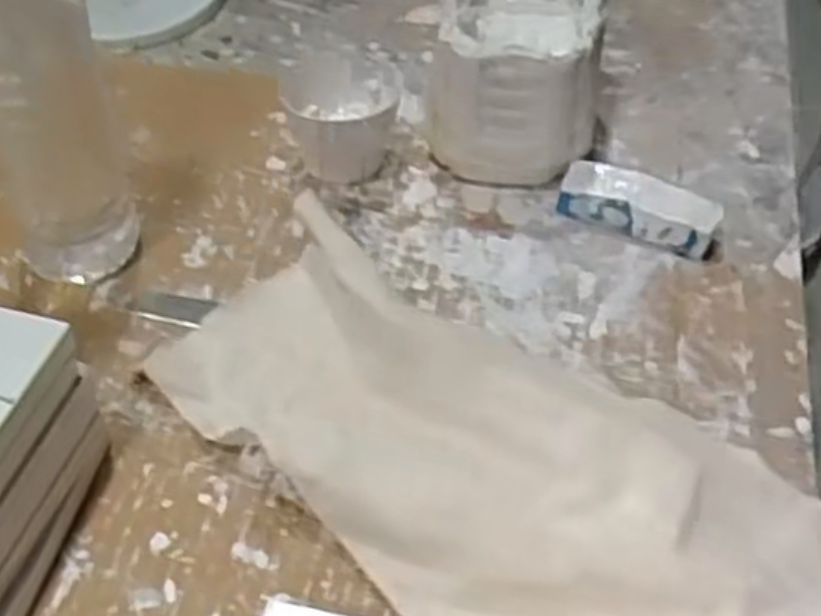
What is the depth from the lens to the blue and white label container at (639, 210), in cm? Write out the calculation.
Edge pixels: (562, 178), (717, 233)
True size across the view ≈ 8.0 cm
Size in the image = √((717 − 562)² + (233 − 178)²) = 164 px
Focal length ≈ 1030 px
Distance from the camera = focal length × true size / size in the image = 1030 × 8.0 / 164 = 50.2 cm
